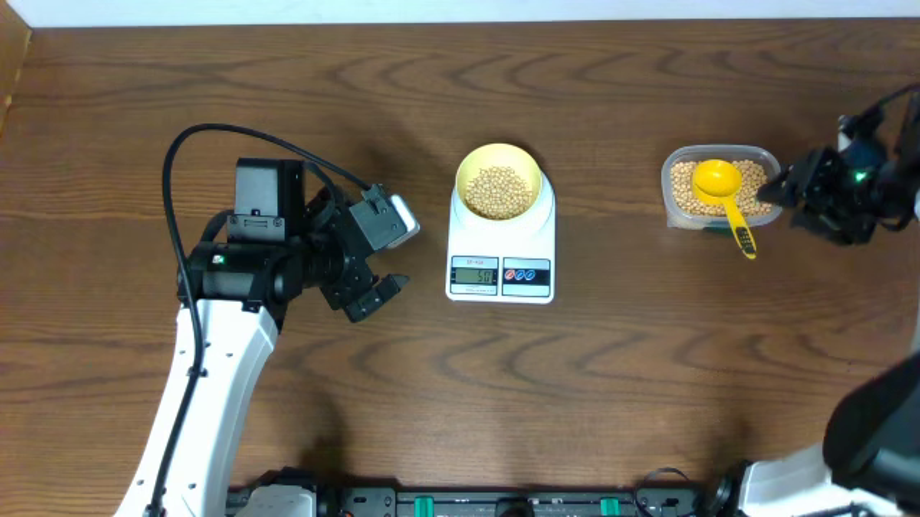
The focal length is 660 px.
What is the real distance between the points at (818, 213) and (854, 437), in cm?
30.0
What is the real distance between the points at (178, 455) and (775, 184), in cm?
67.3
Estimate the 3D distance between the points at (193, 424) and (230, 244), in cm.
15.0
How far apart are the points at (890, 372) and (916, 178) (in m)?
0.197
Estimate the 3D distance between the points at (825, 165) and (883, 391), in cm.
31.5
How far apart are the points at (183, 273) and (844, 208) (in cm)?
63.0
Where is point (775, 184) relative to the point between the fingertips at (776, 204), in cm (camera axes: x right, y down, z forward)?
-1.5, -2.1, -2.8
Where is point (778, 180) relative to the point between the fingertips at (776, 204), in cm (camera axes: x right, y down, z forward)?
-1.5, -2.5, -3.4
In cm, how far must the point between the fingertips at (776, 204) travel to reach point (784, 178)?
4.8
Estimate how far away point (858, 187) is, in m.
0.644
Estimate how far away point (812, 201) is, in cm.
67.7
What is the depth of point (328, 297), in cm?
68.7
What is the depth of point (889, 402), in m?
0.434
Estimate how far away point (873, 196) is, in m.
0.629
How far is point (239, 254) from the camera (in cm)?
51.5
